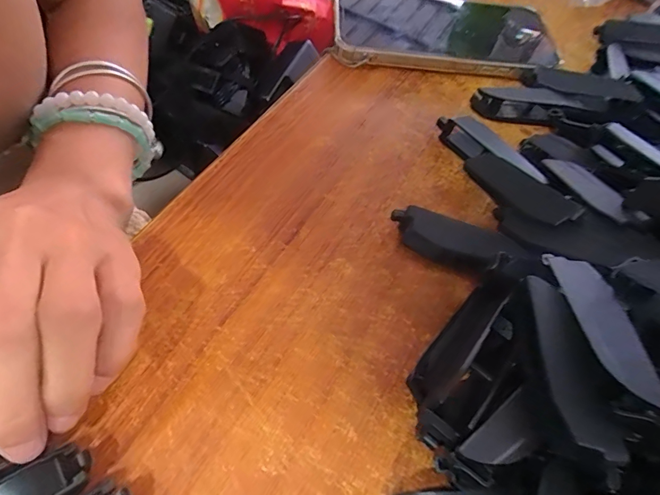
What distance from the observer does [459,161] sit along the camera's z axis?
0.847 feet

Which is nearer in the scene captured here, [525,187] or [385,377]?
[385,377]

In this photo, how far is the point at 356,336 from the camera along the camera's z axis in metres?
0.198

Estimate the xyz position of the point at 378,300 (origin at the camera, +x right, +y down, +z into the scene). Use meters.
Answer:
(0.024, 0.027, 0.207)

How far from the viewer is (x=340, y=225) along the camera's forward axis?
22.9 cm

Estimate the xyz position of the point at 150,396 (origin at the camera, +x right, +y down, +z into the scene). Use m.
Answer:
(-0.075, 0.062, 0.173)

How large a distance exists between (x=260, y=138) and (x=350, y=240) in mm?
86

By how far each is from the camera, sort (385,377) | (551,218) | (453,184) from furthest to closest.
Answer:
1. (453,184)
2. (551,218)
3. (385,377)

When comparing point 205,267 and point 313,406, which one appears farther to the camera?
point 205,267

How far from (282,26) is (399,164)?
51.8cm

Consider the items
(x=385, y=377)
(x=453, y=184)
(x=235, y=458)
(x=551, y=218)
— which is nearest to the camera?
(x=235, y=458)

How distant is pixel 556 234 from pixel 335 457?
0.150m

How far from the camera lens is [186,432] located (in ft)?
0.553

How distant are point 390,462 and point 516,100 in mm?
242

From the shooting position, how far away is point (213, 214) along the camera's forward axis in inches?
8.73

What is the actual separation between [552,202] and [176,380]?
7.92 inches

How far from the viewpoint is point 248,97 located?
2.014 feet

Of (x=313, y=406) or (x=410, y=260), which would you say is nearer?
(x=313, y=406)

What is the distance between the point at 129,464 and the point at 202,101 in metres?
0.537

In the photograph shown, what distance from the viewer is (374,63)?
0.287 m

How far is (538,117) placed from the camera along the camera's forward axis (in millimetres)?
286

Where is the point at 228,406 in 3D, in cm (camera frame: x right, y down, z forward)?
(-4.3, 6.7, 17.6)

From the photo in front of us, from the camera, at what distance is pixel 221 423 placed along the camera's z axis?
172mm
